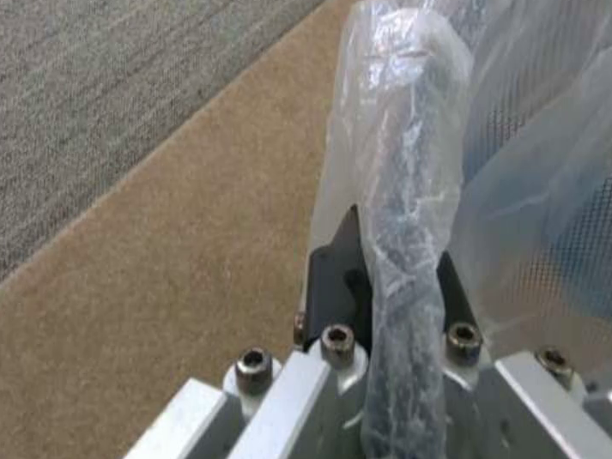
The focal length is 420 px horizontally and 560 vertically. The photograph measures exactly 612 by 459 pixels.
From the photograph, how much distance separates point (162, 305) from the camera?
1.310 feet

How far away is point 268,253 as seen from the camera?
44.3cm

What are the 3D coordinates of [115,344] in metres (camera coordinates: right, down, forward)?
(-0.166, 0.076, 0.376)

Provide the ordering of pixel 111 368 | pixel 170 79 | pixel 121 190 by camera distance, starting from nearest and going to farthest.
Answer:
pixel 111 368 → pixel 121 190 → pixel 170 79

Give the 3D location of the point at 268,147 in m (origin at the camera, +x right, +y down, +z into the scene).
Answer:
(-0.043, -0.075, 0.513)

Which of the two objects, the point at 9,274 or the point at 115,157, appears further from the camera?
the point at 115,157

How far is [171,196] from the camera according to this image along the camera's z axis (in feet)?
1.503

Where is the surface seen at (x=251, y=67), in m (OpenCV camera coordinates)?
(-0.072, -0.165, 0.577)

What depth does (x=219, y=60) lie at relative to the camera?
0.574 meters

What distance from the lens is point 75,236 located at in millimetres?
420

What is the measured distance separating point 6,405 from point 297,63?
44.0 centimetres

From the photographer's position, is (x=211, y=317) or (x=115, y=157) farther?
(x=115, y=157)

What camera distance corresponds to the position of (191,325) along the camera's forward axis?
394mm

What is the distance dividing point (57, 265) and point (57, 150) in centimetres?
11.5

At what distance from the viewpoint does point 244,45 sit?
1.959ft

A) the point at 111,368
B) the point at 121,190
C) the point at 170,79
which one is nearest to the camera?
the point at 111,368

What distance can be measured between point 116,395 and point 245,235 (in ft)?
0.546

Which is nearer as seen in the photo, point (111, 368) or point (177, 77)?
point (111, 368)

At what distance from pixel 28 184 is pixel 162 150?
132mm

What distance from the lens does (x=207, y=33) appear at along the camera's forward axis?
1.958 feet

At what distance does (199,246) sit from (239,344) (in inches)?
3.61

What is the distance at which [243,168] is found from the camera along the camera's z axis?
1.615 feet

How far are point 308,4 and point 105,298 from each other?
0.462m
